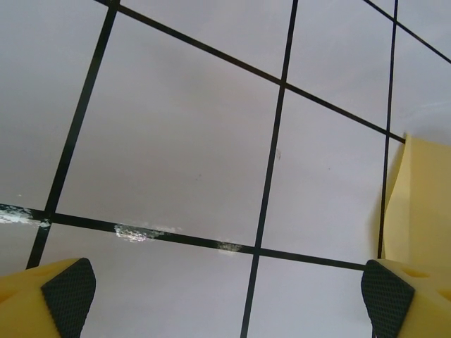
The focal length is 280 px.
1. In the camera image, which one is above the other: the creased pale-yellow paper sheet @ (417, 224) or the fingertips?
the creased pale-yellow paper sheet @ (417, 224)
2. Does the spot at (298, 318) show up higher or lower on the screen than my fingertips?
lower
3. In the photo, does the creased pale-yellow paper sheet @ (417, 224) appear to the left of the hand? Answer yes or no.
no
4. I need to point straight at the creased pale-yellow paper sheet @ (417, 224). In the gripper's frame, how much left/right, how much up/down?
14.8 centimetres right, 6.0 centimetres down
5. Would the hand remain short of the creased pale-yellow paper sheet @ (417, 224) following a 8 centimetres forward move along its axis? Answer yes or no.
yes
